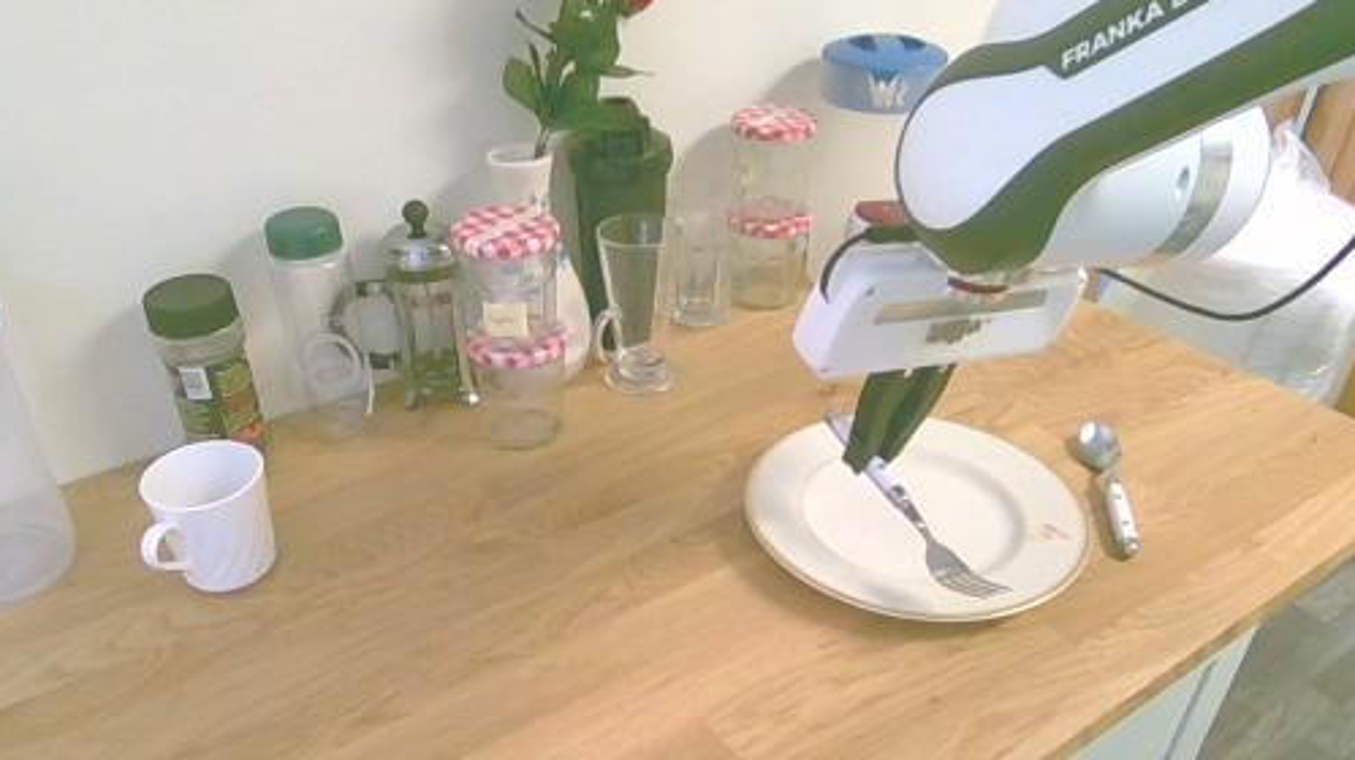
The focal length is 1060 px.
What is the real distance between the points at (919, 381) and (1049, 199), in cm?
27.0
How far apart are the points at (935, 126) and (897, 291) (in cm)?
15.7
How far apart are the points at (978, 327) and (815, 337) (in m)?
0.12
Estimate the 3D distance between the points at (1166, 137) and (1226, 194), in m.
0.11
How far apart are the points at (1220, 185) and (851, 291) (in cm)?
19.1
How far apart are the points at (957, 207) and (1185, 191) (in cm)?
10.7
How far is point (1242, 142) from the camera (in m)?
0.48
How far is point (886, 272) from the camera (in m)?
0.61
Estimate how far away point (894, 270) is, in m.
0.61
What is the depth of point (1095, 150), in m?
0.42
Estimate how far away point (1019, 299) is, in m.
0.68
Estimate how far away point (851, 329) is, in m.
0.63
